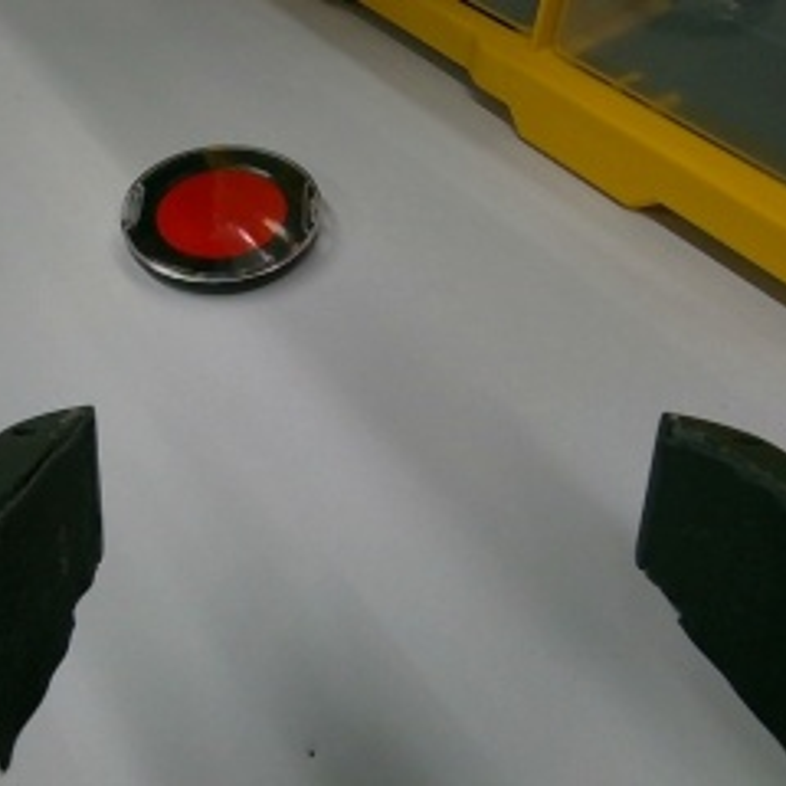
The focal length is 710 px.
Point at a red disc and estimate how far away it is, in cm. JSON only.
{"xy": [221, 211], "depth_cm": 22.0}
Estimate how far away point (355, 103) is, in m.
0.266
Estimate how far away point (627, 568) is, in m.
0.158
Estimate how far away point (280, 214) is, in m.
0.218
